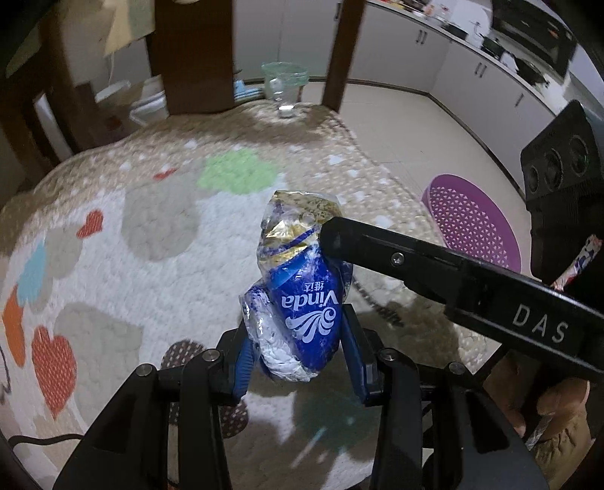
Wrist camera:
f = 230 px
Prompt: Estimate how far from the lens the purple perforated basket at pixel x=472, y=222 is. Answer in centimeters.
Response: about 34.9 cm

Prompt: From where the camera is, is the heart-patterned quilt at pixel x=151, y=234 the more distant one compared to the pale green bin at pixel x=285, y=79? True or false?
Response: false

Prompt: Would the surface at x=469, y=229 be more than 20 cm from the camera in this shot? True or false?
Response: true

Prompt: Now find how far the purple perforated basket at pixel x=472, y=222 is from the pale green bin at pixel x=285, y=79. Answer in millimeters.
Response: about 1054 mm

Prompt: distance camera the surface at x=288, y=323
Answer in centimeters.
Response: about 10.0 cm

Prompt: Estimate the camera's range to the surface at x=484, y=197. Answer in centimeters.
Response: about 30.6 cm

